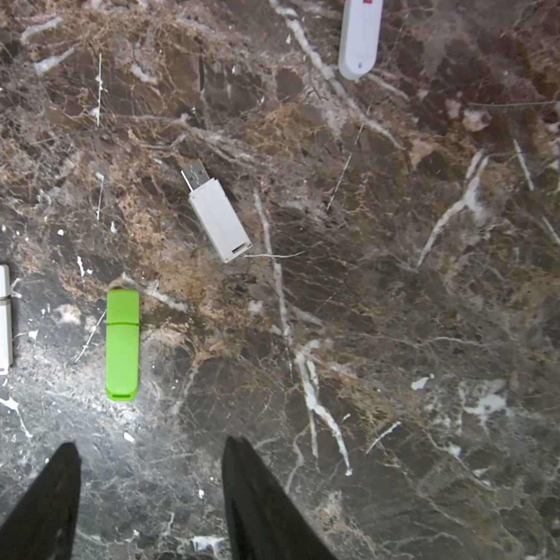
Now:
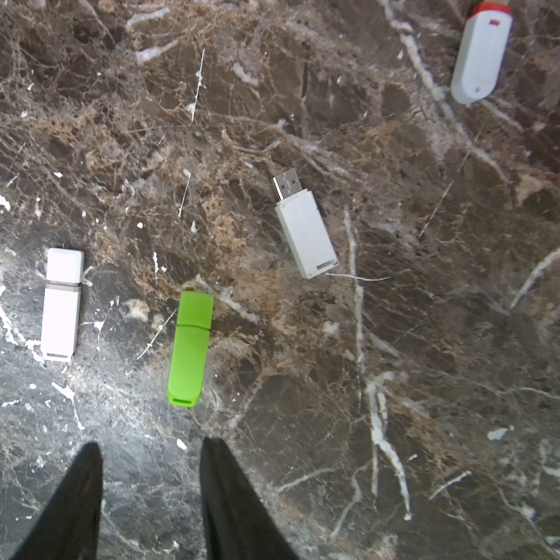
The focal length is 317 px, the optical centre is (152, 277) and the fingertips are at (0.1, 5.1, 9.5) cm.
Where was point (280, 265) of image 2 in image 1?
[200, 253]
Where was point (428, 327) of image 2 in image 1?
[346, 293]
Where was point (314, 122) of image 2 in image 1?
[215, 113]
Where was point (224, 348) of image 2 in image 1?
[157, 339]
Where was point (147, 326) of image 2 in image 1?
[81, 328]
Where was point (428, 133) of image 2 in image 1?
[323, 110]
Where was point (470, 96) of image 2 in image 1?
[354, 72]
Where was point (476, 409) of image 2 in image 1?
[398, 364]
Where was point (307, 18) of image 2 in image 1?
[196, 13]
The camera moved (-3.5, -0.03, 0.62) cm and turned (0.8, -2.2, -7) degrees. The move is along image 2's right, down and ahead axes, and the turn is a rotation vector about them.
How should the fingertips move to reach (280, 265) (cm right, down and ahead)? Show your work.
In image 1: (200, 253)
Lens distortion: small
Without the rotation = (200, 253) rotated by (-0.8, 2.2, 7) degrees = (215, 264)
Disparity in x = 215 - 280 = -65 px
Pixels from centre = 215 - 152 = 63 px
Depth = (focal length * move right - pixels from centre * move ahead) / disparity = (317 * (-3.5) - 63 * 0.62) / (-65) = (-1109.5 - 39.06) / (-65) = -1148.56 / (-65) = 17.7 cm
Right of the camera = (x - centre x) * depth / focal length = (280 - 152) * 17.7 / 317 = 7.1 cm
Down from the camera = (y - centre y) * depth / focal length = (265 - 277) * 17.7 / 317 = -0.7 cm
Offset = (right, down, depth) - fingertips = (7.1, -0.7, 17.7) - (0.1, 5.1, 9.5) = (7.0, -5.8, 8.2) cm
Between the fingers? no
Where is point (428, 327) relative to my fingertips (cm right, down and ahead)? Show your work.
In image 1: (346, 293)
Lens distortion: small
Without the rotation = (346, 293) rotated by (-0.8, 2.2, 7) degrees = (360, 323)
Disparity in x = 360 - 428 = -68 px
Pixels from centre = 360 - 152 = 208 px
Depth = (focal length * move right - pixels from centre * move ahead) / disparity = (317 * (-3.5) - 208 * 0.62) / (-68) = (-1109.5 - 128.96) / (-68) = -1238.46 / (-68) = 18.2 cm
Right of the camera ~ 15.9 cm
Down from the camera ~ 2.7 cm
Offset = (right, down, depth) - fingertips = (15.9, 2.7, 18.2) - (0.1, 5.1, 9.5) = (15.8, -2.4, 8.7) cm
Between the fingers? no
